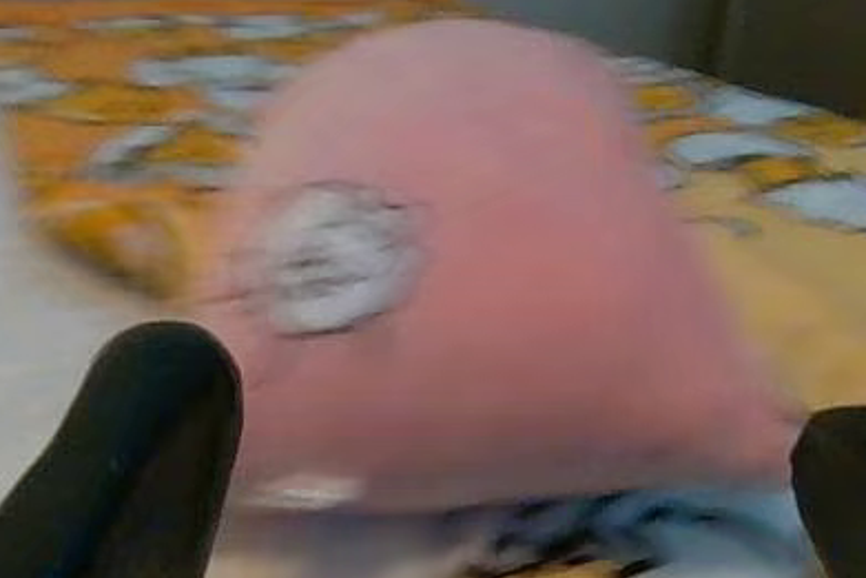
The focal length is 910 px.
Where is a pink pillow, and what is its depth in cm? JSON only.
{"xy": [459, 297], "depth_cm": 34.1}
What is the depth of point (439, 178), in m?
0.38
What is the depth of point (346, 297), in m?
0.34
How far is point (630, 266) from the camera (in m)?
0.35
